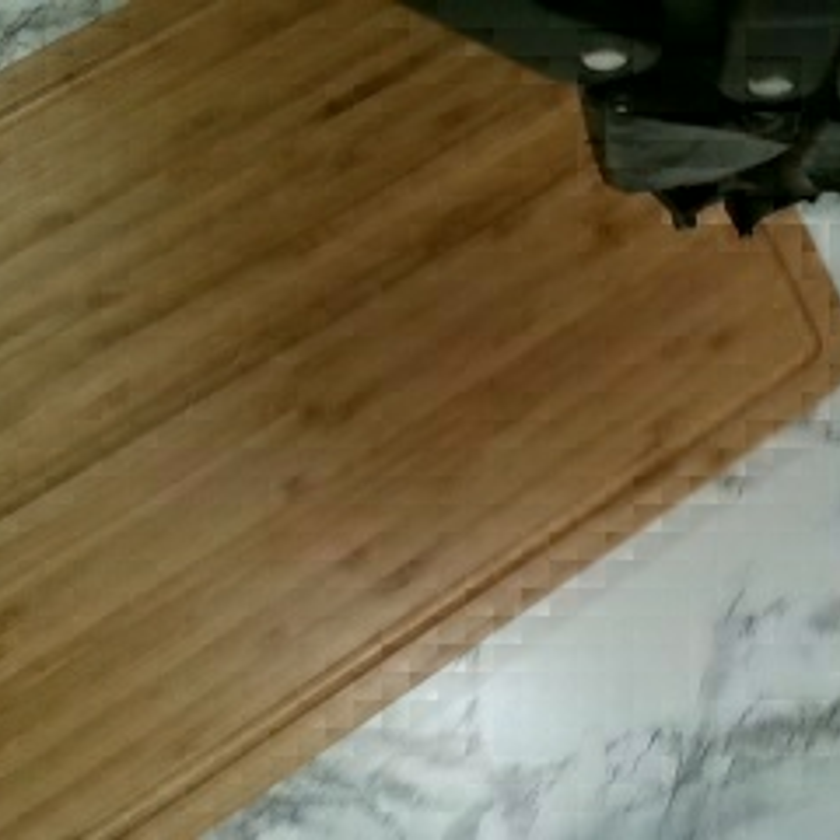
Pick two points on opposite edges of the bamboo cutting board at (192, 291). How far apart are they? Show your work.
Real size ≈ 29.2 cm
Edges: (45, 54), (427, 670)
Size in the image = √((427 − 45)² + (670 − 54)²) = 725 px
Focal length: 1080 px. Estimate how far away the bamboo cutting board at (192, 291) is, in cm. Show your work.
Depth = focal length × real size ÷ size in the image = 1080 × 29.2 ÷ 725 = 43.5 cm
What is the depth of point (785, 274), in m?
0.451
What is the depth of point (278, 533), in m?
0.410
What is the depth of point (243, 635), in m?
0.402
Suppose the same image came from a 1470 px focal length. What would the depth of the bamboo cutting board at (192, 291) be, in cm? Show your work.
Depth = focal length × real size ÷ size in the image = 1470 × 29.2 ÷ 725 = 59.2 cm
